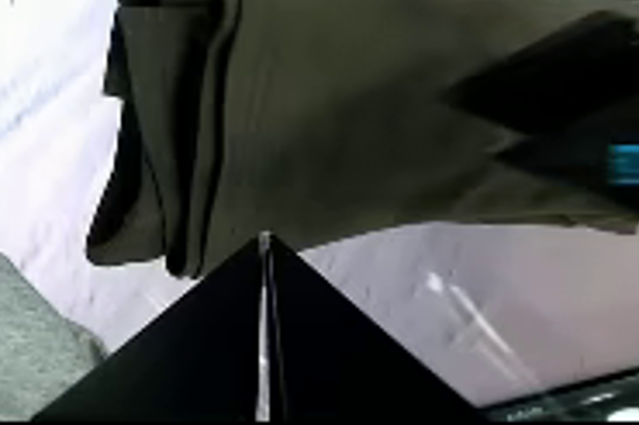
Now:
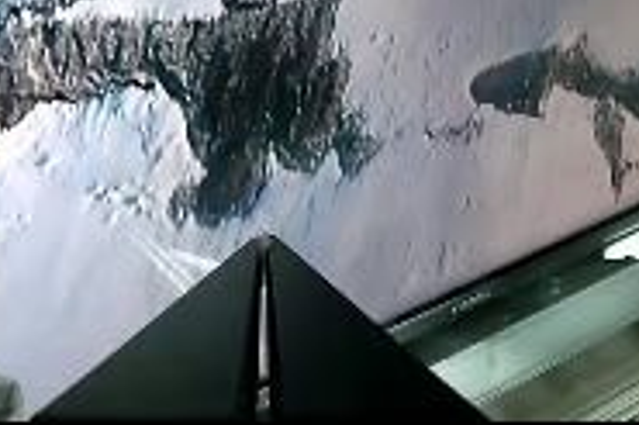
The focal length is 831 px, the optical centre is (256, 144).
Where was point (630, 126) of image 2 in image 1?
out of view
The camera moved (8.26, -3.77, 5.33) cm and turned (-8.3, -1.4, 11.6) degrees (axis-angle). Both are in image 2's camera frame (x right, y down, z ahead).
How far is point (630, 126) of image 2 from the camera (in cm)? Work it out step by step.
Same point in image 1: out of view, so can't triangulate
Depth ≈ 52.4 cm
